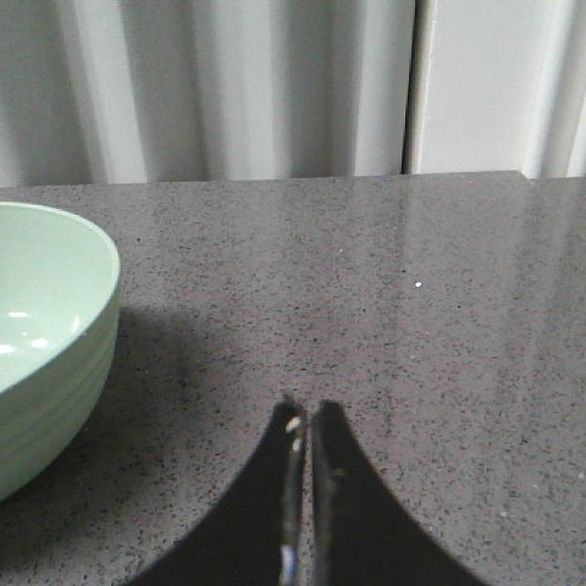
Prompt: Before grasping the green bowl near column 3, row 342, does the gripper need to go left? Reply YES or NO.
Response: YES.

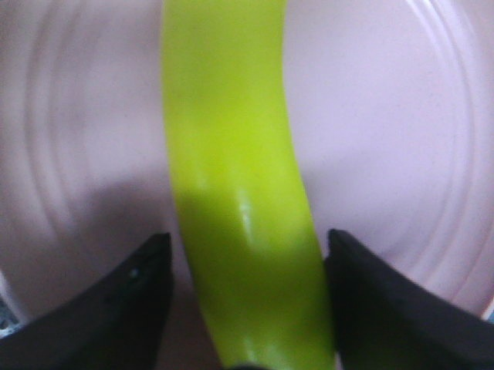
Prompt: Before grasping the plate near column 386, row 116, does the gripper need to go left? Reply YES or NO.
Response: NO.

